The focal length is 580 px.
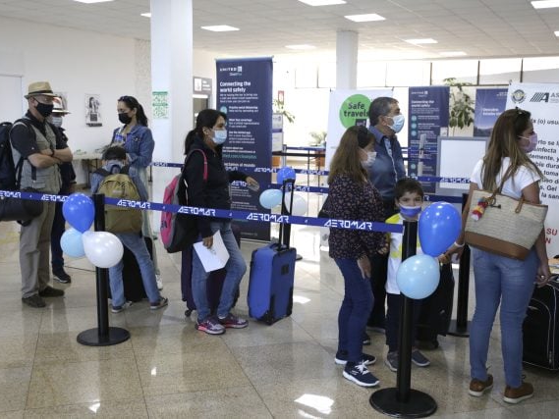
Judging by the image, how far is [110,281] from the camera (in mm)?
4286

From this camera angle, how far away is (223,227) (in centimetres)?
379

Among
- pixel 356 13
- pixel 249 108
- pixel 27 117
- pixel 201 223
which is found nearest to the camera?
pixel 201 223

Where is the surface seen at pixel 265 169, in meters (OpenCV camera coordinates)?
(-0.14, -0.42, 6.15)

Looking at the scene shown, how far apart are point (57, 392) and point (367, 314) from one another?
5.39 ft

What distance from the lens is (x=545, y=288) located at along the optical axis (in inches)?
126

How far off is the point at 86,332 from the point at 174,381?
98cm

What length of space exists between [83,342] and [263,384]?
126cm

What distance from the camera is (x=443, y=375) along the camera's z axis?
10.6 ft

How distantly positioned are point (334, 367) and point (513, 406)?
96cm

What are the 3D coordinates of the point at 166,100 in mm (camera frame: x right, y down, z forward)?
(-1424, -1375, 7375)

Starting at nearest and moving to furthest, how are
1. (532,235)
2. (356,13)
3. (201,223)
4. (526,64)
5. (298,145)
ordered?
(532,235)
(201,223)
(356,13)
(526,64)
(298,145)

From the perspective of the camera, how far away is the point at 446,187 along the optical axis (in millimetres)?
6755

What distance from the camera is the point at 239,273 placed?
3839 millimetres

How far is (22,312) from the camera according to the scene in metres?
4.26

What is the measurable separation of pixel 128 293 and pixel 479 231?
108 inches

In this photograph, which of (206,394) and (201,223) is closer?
(206,394)

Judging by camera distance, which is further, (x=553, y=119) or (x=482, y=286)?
(x=553, y=119)

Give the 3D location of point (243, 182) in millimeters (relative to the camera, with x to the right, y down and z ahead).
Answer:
(-278, -211, 4474)

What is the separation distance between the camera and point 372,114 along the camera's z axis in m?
3.69

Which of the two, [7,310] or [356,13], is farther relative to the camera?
[356,13]

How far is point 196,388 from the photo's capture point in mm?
3050

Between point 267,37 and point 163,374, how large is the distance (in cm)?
1193
